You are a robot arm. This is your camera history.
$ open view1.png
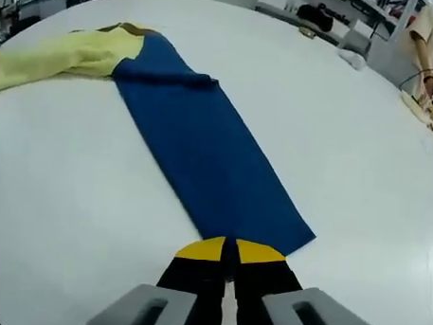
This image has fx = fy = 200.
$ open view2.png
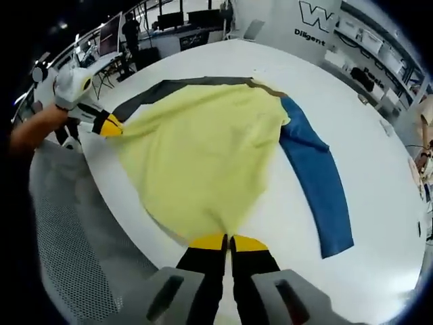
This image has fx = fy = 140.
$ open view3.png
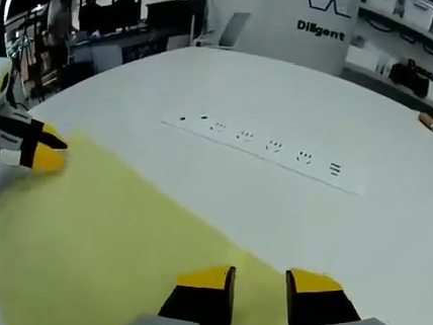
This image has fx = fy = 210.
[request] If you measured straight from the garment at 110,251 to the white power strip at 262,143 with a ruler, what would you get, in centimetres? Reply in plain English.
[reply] My estimate is 21.7 cm.
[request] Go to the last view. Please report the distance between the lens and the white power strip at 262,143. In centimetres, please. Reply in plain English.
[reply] It's 27.4 cm away.
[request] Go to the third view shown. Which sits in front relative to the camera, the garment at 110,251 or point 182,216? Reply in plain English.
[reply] Going with the garment at 110,251.
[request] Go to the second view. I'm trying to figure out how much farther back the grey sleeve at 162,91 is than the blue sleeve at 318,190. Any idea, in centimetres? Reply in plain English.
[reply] Estimated 12.3 cm.
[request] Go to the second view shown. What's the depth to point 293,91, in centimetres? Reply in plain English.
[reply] 37.0 cm or so.
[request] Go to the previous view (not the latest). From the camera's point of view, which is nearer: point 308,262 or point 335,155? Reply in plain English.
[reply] Point 308,262.
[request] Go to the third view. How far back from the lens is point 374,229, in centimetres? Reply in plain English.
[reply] 16.4 cm or so.
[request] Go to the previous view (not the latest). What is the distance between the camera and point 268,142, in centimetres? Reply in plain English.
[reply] Point 268,142 sits about 24.6 cm away.
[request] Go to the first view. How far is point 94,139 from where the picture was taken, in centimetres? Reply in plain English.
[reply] It's 17.1 cm away.
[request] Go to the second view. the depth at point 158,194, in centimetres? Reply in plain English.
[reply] 20.4 cm or so.
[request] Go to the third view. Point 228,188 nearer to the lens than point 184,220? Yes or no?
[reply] no
